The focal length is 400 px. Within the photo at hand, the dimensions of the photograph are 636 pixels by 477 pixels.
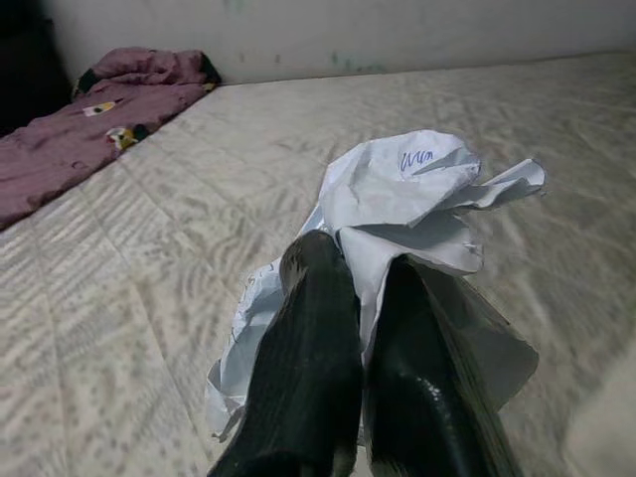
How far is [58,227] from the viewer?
2.236 feet

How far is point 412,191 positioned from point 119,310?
18.49 inches

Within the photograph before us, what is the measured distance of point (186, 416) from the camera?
347 mm

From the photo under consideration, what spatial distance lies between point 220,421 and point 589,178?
654 millimetres

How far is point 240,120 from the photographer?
100.7 cm

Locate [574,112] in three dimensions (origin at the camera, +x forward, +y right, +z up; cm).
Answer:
(79.7, 50.5, 24.1)

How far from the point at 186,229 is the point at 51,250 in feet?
0.69

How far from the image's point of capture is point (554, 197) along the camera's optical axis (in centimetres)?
56.2

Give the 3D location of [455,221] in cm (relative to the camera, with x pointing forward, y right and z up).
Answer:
(9.5, 3.2, 0.3)

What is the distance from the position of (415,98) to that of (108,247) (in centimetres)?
74.5

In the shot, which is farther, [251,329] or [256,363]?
[251,329]

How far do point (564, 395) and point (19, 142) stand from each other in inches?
48.12

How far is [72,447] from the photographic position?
1.111 feet

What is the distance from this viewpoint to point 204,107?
114.5cm

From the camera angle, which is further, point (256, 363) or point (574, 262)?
point (574, 262)

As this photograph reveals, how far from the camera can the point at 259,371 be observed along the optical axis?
0.206 feet

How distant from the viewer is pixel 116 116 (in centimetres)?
108.1

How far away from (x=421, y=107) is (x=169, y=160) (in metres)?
0.56

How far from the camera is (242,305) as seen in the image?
115mm

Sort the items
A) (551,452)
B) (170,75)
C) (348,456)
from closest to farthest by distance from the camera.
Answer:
1. (348,456)
2. (551,452)
3. (170,75)

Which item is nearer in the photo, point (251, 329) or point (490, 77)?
point (251, 329)

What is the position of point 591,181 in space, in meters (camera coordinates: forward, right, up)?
(0.583, 0.393, 0.077)

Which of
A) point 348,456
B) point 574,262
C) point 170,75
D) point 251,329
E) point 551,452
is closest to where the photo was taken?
point 348,456
